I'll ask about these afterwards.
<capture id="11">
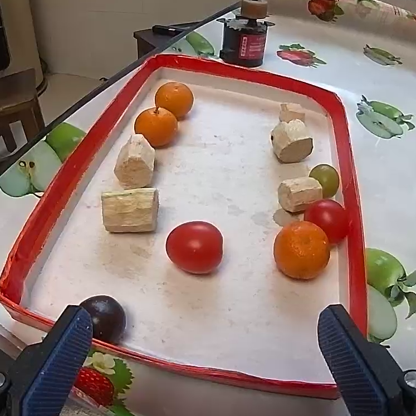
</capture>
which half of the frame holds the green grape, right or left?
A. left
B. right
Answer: B
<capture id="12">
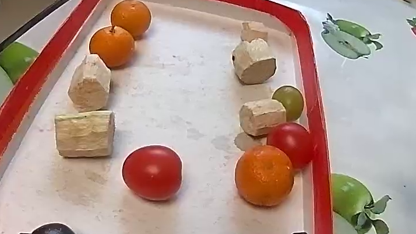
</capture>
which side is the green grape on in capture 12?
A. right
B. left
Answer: A
